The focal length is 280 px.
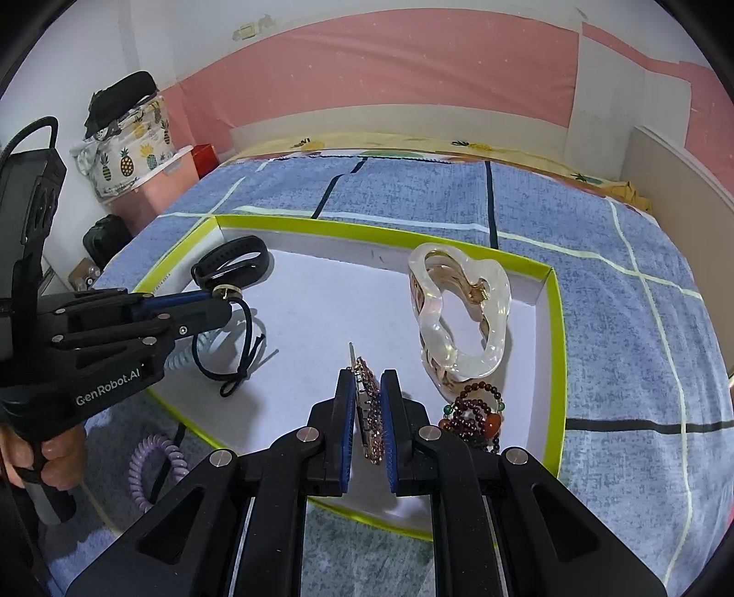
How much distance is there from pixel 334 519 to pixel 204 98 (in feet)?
6.324

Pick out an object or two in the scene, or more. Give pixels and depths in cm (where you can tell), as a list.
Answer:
- purple coil hair tie (152, 464)
- beaded hair clip (369, 413): 12.3 cm
- pineapple-print bag (133, 156)
- dark red bead bracelet (477, 416)

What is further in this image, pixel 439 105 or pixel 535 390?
pixel 439 105

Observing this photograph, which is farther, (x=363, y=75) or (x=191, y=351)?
(x=363, y=75)

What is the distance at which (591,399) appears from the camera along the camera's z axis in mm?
118

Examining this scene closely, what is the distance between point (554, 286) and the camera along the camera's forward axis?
134 millimetres

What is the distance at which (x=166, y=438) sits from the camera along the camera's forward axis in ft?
0.404

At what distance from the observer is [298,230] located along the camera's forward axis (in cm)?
20.4

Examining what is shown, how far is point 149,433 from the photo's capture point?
0.417 feet

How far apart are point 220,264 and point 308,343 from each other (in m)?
0.112

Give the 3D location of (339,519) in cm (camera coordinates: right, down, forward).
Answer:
(-1.1, 9.4, 10.0)

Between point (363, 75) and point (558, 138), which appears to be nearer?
point (558, 138)

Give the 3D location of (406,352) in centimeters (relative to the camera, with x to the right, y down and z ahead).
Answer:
(2.3, 2.4, 15.4)

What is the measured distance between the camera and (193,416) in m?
0.135

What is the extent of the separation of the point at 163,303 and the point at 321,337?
0.100m

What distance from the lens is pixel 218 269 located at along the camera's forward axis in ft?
0.684

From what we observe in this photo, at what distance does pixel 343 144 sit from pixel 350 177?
101.2cm

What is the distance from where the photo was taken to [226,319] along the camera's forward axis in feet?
0.523
